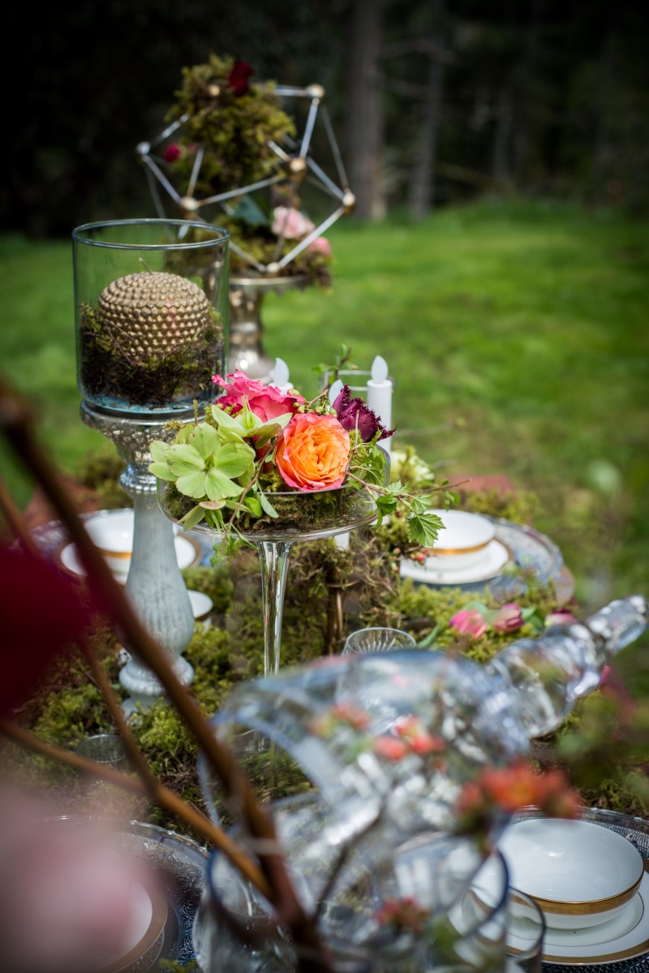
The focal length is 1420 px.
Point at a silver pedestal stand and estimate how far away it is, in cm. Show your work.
Location: (148, 557)
Edges: (131, 419), (162, 694)
Size in the image = sqrt((162 - 131)**2 + (694 - 419)**2) = 277 px
Real size ~ 25.7 cm
Distance from the camera = focal length * real size / size in the image = 1420 * 25.7 / 277 = 131.7 cm
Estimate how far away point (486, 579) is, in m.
1.54
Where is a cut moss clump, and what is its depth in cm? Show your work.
Location: (147, 372)
Edges: (79, 360), (213, 372)
Size in the image = sqrt((213 - 79)**2 + (372 - 360)**2) = 135 px
Real size ~ 11.9 cm
Distance from the camera = focal length * real size / size in the image = 1420 * 11.9 / 135 = 125.2 cm
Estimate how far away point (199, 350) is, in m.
1.27
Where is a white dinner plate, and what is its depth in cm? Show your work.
Location: (181, 544)
Edges: (60, 561), (200, 550)
Size in the image = sqrt((200 - 60)**2 + (561 - 550)**2) = 140 px
Real size ~ 16.0 cm
Distance from the camera = focal length * real size / size in the image = 1420 * 16.0 / 140 = 162.3 cm
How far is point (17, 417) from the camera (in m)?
0.64
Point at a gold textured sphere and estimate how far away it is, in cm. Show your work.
Location: (154, 313)
Edges: (101, 316), (211, 312)
Size in the image = sqrt((211 - 101)**2 + (316 - 312)**2) = 110 px
Real size ~ 9.6 cm
Distance from the camera = focal length * real size / size in the image = 1420 * 9.6 / 110 = 123.9 cm
